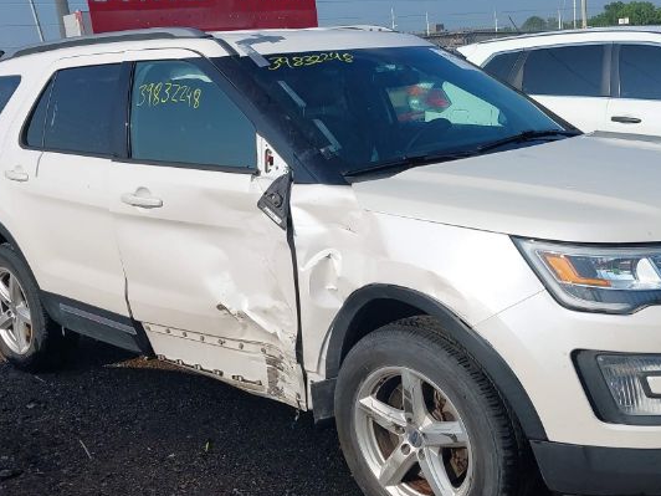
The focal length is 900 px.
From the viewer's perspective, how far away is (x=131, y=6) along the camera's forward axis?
5.26m

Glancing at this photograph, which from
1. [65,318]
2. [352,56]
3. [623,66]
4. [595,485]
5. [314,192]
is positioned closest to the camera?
[595,485]

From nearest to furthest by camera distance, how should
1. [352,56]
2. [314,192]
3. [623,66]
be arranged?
1. [314,192]
2. [352,56]
3. [623,66]

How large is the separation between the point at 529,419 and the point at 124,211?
2.21 meters

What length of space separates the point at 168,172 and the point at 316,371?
114 centimetres

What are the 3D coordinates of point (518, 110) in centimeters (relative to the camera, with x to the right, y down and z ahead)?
(90, -66, 426)

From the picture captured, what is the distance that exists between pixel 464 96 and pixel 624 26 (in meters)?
3.87

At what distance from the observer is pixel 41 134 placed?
4934 millimetres

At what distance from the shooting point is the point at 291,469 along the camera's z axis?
12.9 ft

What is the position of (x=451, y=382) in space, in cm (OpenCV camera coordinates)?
(40, 44, 291)

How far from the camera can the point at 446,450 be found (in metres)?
3.19

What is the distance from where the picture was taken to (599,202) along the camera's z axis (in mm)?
2877

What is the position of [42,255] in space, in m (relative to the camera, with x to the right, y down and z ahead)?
(-1.53, 0.04, 4.89)

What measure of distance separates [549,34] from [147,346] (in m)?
4.94

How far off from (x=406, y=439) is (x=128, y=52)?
7.72 feet

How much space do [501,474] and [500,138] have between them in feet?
5.29

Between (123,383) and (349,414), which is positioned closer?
(349,414)

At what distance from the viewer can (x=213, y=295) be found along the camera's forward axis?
3796 millimetres

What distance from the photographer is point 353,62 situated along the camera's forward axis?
4.07 meters

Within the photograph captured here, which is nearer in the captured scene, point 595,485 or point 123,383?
point 595,485

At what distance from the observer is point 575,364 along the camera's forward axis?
2.65 m

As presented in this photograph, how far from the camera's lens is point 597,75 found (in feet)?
24.1
